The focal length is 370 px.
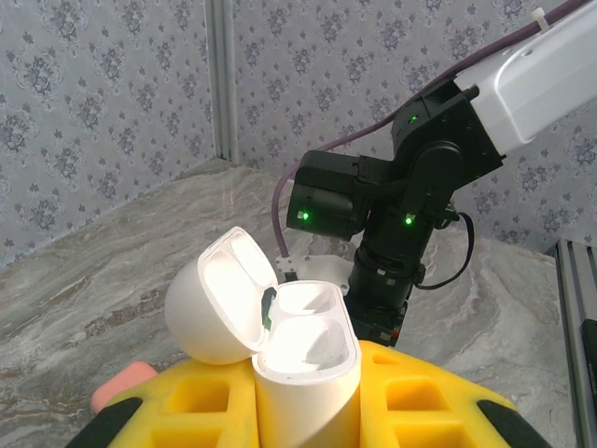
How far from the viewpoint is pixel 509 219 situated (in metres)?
0.688

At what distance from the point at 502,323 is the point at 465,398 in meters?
0.490

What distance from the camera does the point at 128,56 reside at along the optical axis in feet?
2.012

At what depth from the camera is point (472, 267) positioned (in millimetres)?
574

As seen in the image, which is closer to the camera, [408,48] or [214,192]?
[408,48]

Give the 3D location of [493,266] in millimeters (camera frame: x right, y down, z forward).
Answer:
(314, 67, 578)

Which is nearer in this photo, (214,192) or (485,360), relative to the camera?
(485,360)

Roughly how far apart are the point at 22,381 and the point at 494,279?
61.2cm

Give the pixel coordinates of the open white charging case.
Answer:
(312,359)

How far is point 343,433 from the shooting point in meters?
0.065

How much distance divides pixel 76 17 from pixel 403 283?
57.7 cm

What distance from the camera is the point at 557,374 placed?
1.362ft

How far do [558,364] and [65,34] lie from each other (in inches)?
30.54

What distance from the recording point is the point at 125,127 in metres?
0.650

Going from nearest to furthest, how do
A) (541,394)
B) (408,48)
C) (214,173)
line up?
(541,394)
(408,48)
(214,173)

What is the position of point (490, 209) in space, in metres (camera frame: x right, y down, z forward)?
(0.371, -0.028, 0.696)

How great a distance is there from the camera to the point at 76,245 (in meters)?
0.558

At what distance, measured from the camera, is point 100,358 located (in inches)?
15.60
